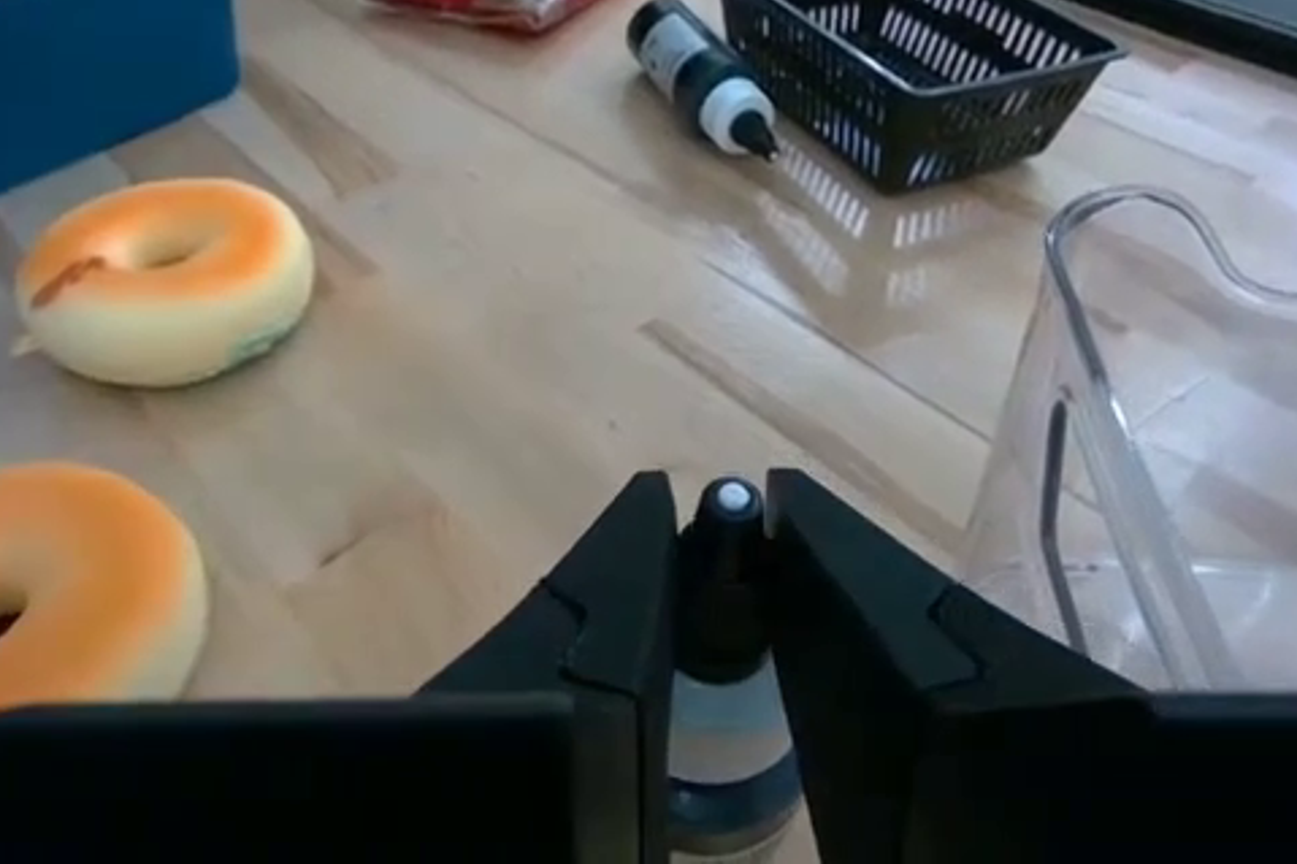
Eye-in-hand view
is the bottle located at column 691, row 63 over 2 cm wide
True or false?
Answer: true
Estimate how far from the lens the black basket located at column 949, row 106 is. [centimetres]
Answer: 32.2 cm
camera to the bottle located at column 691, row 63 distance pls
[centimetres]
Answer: 36.9 cm
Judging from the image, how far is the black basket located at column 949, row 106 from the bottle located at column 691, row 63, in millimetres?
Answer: 108 mm
